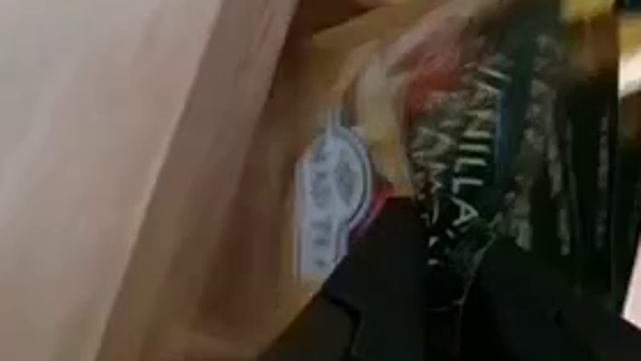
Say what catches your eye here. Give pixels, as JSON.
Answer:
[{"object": "tea sachet", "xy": [499, 182]}]

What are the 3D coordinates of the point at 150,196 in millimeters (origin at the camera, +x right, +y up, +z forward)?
(-40, -3, 181)

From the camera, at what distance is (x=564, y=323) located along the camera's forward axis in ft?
0.226

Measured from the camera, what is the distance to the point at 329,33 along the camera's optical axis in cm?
16.1

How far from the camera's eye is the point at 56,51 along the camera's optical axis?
0.584 feet

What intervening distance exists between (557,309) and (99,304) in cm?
12.6

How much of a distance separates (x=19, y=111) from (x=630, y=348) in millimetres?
147

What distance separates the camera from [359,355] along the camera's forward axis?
64 millimetres

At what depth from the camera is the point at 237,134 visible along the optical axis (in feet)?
0.466

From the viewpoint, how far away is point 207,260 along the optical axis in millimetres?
136

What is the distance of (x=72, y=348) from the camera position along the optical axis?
17.0 centimetres

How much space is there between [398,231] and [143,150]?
0.105 m

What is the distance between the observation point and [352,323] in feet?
0.229

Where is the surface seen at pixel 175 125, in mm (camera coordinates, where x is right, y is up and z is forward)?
(-35, 14, 186)
